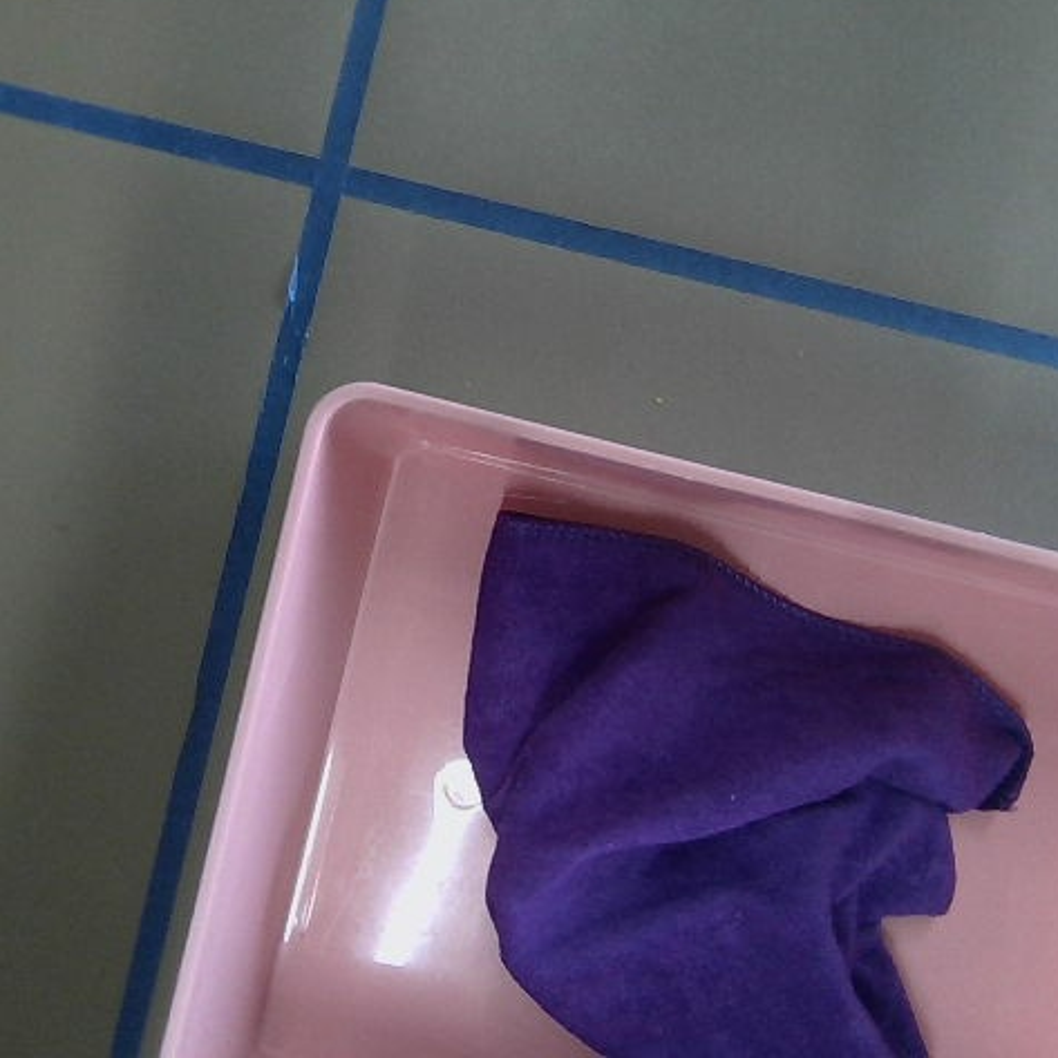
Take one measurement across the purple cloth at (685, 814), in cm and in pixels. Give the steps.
True span ≈ 17.0 cm
Edge pixels: (465, 735), (945, 908)
Apparent span = √((945 - 465)² + (908 - 735)²) = 510 px
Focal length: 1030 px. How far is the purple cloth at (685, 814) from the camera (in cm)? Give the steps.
Distance from the camera = focal length × true span / apparent span = 1030 × 17.0 / 510 = 34.3 cm
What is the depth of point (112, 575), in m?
0.366
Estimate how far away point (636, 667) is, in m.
0.329
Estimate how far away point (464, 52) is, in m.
0.357
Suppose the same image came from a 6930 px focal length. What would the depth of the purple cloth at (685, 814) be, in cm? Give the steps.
Distance from the camera = focal length × true span / apparent span = 6930 × 17.0 / 510 = 231.0 cm
